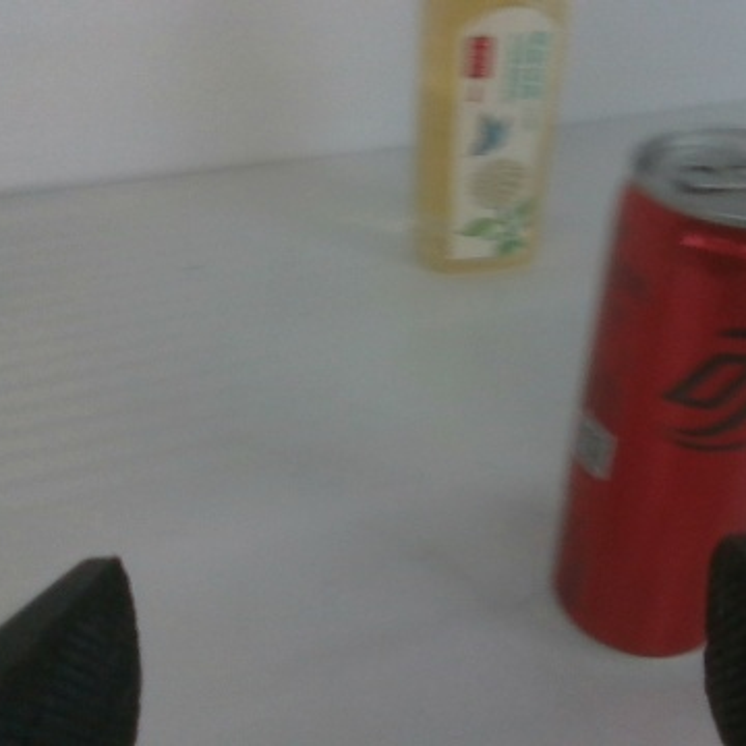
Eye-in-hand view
fingertip plane to the can: 10.6cm
side offset the can: Right 6.9cm
